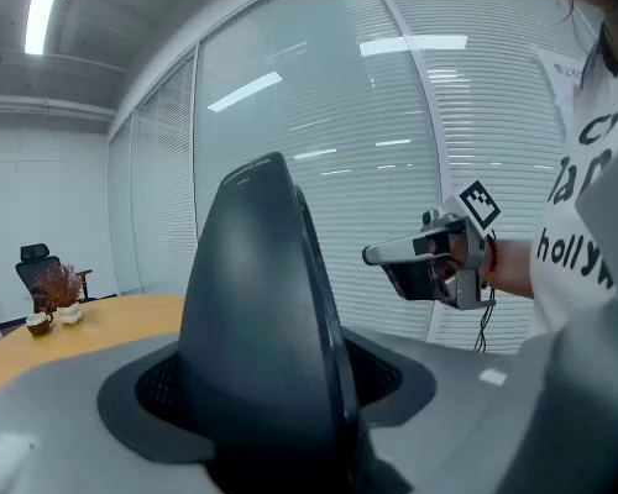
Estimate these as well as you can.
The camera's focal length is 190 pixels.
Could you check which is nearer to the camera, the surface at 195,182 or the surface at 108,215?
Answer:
That would be the surface at 195,182.
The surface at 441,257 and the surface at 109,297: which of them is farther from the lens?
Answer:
The surface at 109,297 is farther.
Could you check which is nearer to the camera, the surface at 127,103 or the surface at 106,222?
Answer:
The surface at 127,103 is closer to the camera.
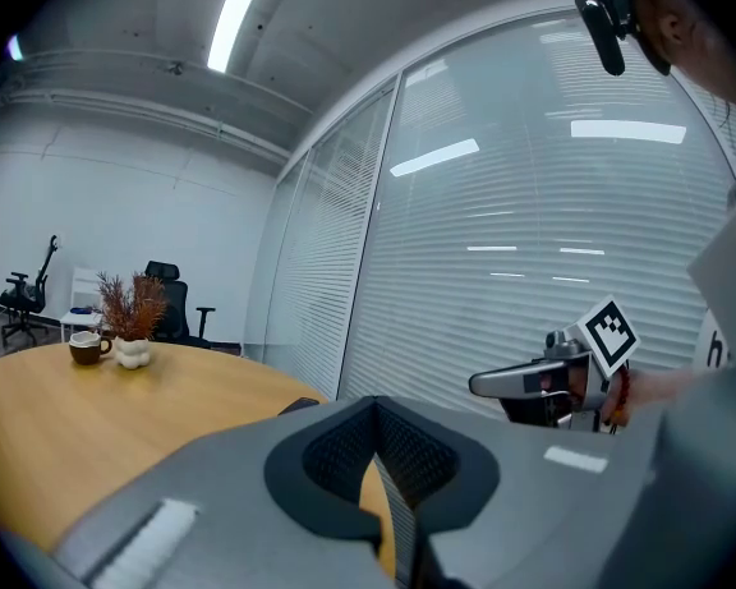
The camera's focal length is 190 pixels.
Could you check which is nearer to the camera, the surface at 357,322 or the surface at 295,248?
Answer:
That would be the surface at 357,322.
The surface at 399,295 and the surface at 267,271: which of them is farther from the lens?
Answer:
The surface at 267,271 is farther.
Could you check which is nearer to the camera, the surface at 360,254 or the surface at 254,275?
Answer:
The surface at 360,254 is closer to the camera.
